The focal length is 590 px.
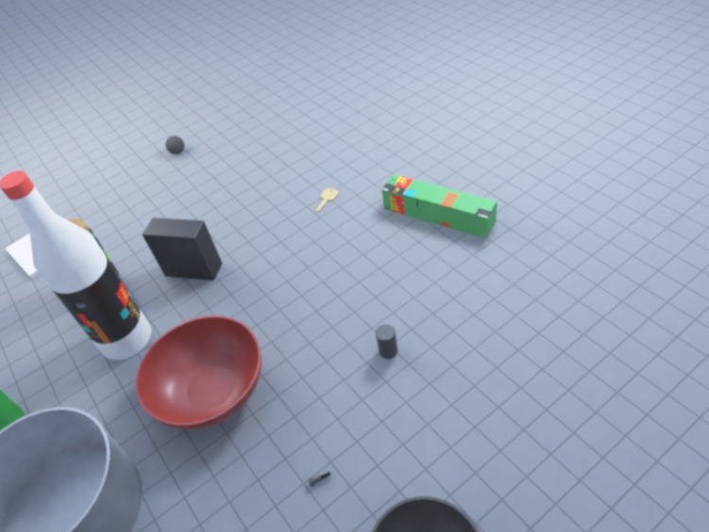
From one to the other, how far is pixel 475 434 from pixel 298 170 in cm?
58.3

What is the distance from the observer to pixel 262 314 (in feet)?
2.819

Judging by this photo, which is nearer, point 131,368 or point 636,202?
point 131,368

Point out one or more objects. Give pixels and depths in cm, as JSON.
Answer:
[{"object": "ball", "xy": [174, 145], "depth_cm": 113.3}, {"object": "key", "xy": [328, 197], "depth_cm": 100.8}, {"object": "bottle", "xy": [79, 273], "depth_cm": 71.3}]

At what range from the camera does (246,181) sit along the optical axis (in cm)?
107.4

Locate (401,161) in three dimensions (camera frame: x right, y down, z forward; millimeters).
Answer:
(84, -186, 1053)

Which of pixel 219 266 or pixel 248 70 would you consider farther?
pixel 248 70

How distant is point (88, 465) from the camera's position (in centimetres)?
72.8

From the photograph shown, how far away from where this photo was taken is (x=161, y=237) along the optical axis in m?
0.862

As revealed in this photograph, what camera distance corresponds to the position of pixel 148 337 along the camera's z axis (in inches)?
33.58

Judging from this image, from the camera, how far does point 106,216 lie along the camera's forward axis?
1.059 metres

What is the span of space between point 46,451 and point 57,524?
0.091 m

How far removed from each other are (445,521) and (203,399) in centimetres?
34.2

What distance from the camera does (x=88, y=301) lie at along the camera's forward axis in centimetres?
74.4

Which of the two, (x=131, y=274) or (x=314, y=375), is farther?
(x=131, y=274)

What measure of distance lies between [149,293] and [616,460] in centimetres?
68.4

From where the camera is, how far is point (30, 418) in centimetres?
68.2

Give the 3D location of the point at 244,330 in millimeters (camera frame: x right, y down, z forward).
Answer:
(-147, 86, 786)
